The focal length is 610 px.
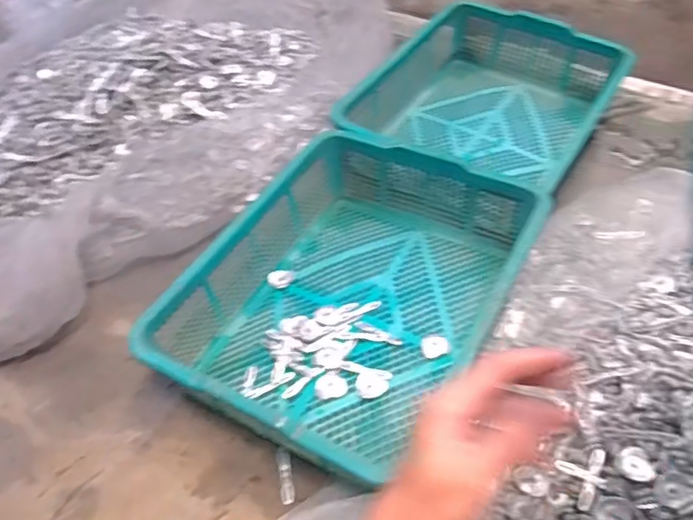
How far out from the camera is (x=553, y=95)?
3.910ft

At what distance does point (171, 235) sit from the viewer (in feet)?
3.21

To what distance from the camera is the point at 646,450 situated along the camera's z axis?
649 millimetres

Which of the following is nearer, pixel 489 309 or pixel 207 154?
pixel 489 309

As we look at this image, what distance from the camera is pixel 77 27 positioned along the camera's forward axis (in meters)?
1.31

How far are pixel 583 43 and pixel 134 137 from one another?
2.694ft

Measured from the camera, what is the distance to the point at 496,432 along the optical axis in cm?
31.2

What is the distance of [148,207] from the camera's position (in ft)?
3.23

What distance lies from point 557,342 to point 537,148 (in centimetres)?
46.8

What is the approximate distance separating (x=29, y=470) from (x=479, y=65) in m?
1.08

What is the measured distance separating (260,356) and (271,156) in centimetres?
40.3

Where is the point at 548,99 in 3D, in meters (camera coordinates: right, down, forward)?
(0.394, -0.314, 1.187)

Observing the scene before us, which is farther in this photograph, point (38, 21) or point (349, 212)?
point (38, 21)

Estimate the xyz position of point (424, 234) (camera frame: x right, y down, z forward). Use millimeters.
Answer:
(122, -40, 956)

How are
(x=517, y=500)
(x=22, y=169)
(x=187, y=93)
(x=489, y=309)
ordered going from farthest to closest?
1. (x=187, y=93)
2. (x=22, y=169)
3. (x=489, y=309)
4. (x=517, y=500)

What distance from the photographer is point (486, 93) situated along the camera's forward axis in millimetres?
1210

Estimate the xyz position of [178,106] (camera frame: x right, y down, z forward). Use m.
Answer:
(-0.295, -0.269, 1.069)

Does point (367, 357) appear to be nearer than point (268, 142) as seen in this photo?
Yes

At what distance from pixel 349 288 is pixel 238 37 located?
0.66 meters

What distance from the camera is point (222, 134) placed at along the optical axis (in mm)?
1062

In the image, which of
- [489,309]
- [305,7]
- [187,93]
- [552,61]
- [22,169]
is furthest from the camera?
[305,7]

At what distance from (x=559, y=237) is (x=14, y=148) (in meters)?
0.90

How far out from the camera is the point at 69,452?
0.74m
